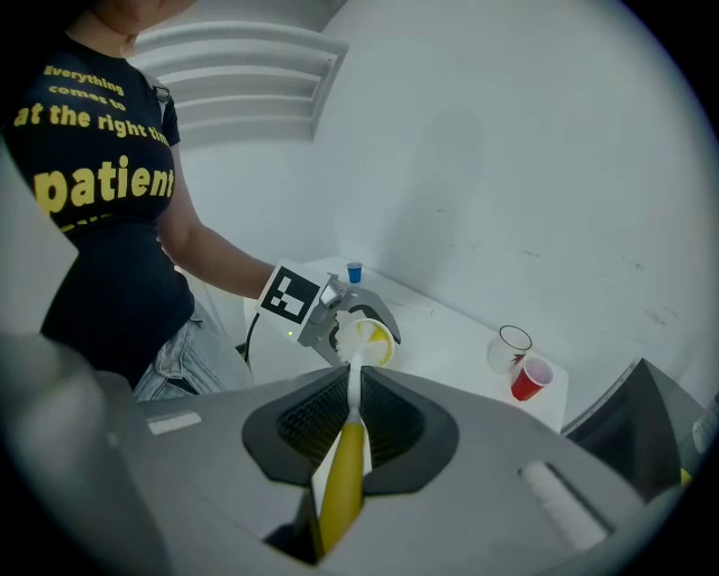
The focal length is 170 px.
Operator: Please tell me the depth of pixel x=239, y=376 as seen from the camera.
Robot: 24.5 cm
Operator: Report the depth value at pixel x=433, y=396.
Robot: 6.6 cm
Operator: the depth at pixel x=329, y=143?
Robot: 84.8 cm
